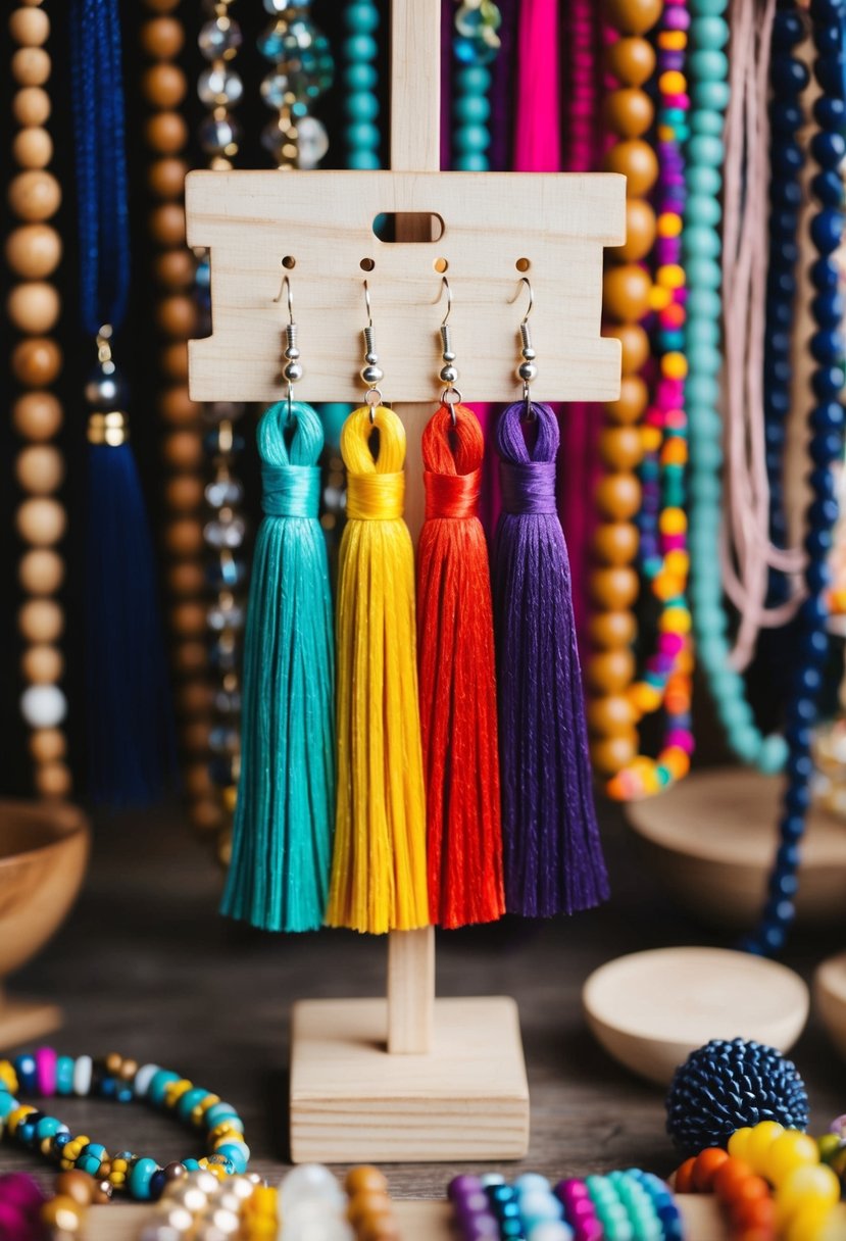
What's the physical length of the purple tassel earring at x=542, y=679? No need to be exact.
4 inches
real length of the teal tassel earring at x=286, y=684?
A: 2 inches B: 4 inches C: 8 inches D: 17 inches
B: 4 inches
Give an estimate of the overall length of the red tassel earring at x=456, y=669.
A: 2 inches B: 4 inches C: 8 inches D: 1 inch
B: 4 inches
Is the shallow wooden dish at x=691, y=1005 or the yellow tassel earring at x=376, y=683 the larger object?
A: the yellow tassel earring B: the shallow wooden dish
A: the yellow tassel earring
